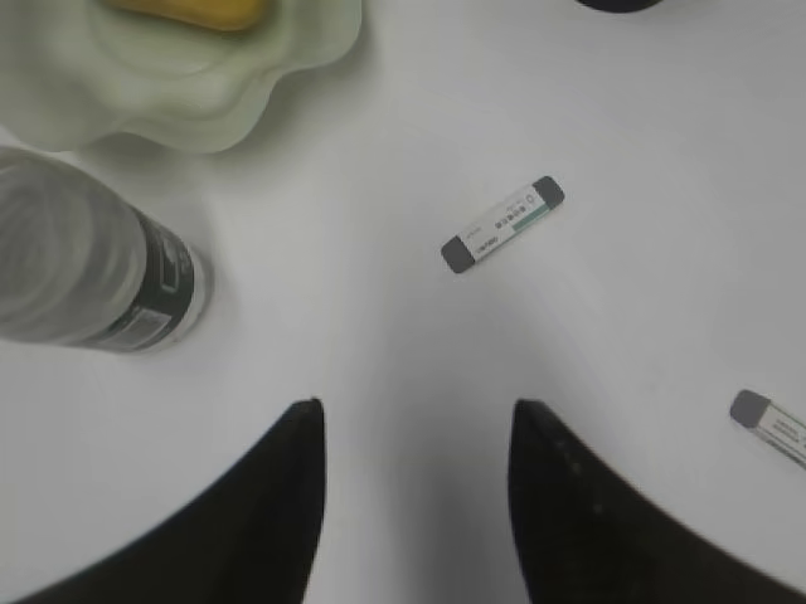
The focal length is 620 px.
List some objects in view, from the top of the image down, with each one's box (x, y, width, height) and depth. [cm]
- pale green bowl: [0, 0, 361, 152]; 30.4 cm
- clear glass jar: [0, 147, 208, 205]; 19.1 cm
- small white rectangular stick: [442, 176, 122, 98]; 29.9 cm
- small white rectangular stick: [730, 390, 76, 78]; 28.3 cm

